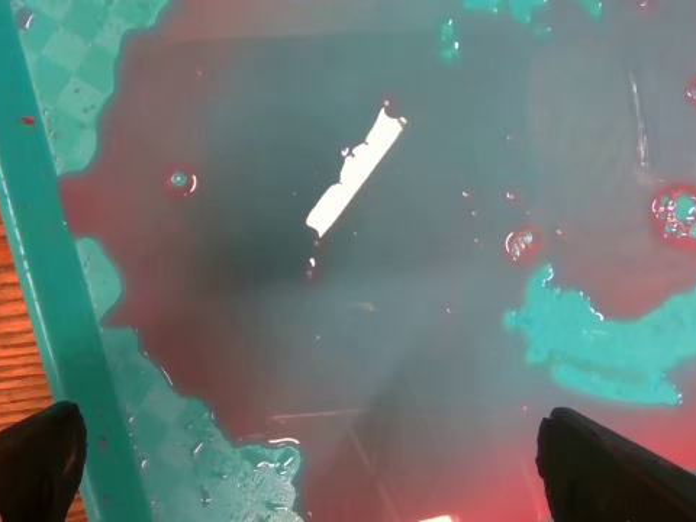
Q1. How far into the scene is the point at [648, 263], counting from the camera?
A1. ~18.6 centimeters

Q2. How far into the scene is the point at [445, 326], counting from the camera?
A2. ~17.4 centimeters

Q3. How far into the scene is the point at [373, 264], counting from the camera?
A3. ~16.9 centimeters

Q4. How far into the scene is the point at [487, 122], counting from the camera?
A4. ~17.5 centimeters

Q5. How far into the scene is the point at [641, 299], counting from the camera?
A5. ~18.6 centimeters

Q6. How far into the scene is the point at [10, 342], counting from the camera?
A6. ~15.1 centimeters

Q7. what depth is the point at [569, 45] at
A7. ~18.0 centimeters

